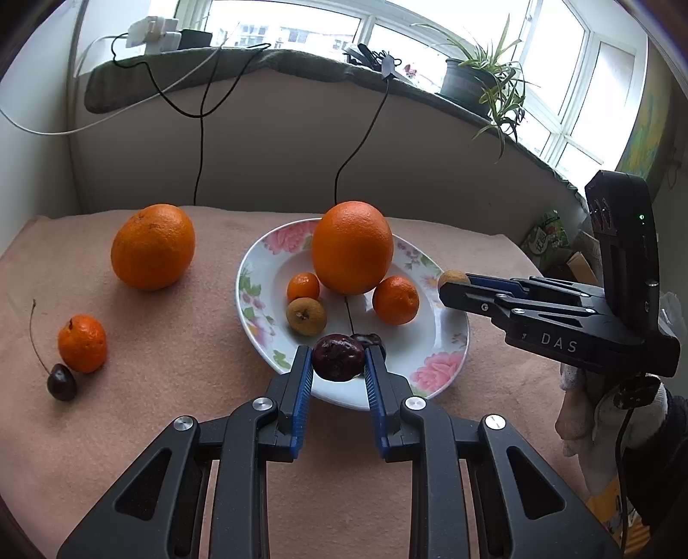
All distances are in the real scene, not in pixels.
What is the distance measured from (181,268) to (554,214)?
951mm

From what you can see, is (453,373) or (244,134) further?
(244,134)

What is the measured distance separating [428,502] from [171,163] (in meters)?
0.454

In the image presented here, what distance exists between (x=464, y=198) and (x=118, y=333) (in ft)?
2.085

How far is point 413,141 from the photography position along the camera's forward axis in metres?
0.404

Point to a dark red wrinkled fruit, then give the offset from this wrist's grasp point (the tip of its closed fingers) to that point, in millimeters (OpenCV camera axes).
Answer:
(338, 357), offset (0, -5, -23)

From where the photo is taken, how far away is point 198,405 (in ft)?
0.424

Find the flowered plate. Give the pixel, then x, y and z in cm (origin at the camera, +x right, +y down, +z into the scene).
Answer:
(447, 344), at (8.1, 4.3, 18.0)

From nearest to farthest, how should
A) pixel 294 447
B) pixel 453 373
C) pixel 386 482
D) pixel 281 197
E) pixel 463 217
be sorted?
pixel 294 447 → pixel 386 482 → pixel 453 373 → pixel 281 197 → pixel 463 217

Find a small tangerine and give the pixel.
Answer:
[82, 343]

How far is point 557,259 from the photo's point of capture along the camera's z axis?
2.071 feet

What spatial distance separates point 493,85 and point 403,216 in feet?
1.102

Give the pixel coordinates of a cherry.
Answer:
[62,382]

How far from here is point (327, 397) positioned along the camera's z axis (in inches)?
4.94

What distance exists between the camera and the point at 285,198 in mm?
417

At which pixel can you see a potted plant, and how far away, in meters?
[469, 80], 0.376 meters

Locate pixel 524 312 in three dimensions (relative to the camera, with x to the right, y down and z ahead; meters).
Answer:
(0.095, 0.014, 0.111)

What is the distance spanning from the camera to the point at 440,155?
0.434 m

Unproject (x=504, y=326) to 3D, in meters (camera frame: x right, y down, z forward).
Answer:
(0.091, 0.022, 0.124)

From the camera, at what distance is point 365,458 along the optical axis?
0.131 m

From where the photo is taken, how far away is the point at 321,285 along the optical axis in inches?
8.41

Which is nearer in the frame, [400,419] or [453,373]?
[400,419]
